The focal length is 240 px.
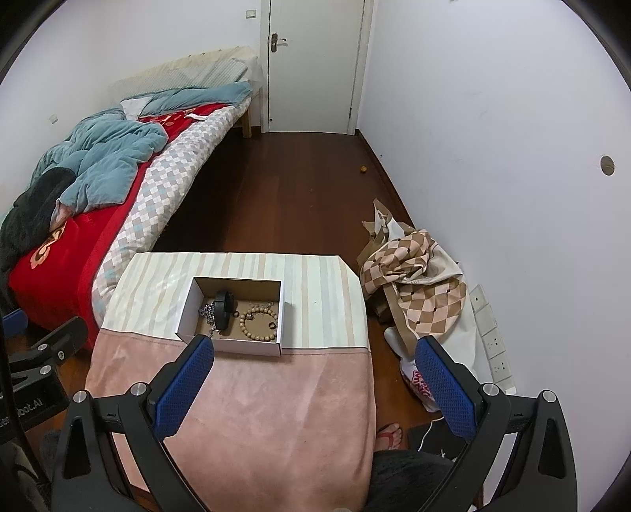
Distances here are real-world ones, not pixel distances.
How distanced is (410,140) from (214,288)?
4.151 ft

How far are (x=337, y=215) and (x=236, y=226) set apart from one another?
56.0 centimetres

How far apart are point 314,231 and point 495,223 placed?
2.816 feet

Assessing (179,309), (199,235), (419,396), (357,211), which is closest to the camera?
(179,309)

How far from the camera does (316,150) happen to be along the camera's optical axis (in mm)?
1875

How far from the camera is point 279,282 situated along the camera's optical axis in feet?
1.408

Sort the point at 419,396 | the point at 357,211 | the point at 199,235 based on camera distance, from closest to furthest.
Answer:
the point at 419,396 → the point at 199,235 → the point at 357,211

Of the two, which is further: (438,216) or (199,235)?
(199,235)

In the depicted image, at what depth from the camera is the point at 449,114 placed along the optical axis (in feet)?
2.450

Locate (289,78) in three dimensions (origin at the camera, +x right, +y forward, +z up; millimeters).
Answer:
(-219, 1666, 1673)

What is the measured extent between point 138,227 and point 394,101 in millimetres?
1563

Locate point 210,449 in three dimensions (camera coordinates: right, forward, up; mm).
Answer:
(-170, 287, -298)

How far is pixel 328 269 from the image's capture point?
527mm

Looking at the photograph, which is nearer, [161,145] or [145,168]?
[145,168]

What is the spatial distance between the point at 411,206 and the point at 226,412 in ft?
4.191

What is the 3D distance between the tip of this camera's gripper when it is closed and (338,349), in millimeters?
316

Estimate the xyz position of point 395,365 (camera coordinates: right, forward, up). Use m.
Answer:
(0.309, 0.830, -0.371)

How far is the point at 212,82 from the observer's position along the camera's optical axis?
1480 millimetres

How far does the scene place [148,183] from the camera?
2.211ft

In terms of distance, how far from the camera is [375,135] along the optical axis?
5.519 ft

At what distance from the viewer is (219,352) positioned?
1.313ft

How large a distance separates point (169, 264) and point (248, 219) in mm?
796

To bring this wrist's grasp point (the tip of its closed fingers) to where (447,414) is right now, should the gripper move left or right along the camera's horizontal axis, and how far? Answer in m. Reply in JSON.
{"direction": "right", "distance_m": 0.051}

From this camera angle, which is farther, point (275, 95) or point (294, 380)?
point (275, 95)

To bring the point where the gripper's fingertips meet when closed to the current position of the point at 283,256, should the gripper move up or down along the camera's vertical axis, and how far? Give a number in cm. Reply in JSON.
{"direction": "up", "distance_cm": 6.0}

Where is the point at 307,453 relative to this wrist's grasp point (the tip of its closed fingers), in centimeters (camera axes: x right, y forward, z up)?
(-1.1, 17.3, -26.0)

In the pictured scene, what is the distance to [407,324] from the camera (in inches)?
27.96
